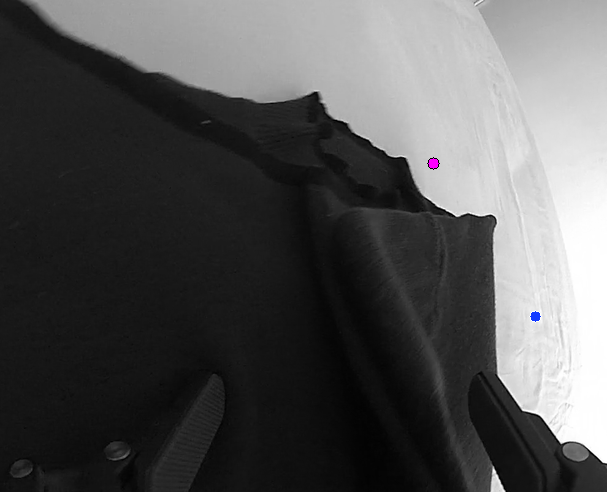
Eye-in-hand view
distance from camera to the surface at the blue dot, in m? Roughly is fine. 0.42
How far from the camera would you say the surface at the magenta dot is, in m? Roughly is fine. 0.33
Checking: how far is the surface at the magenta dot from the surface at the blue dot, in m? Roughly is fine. 0.27
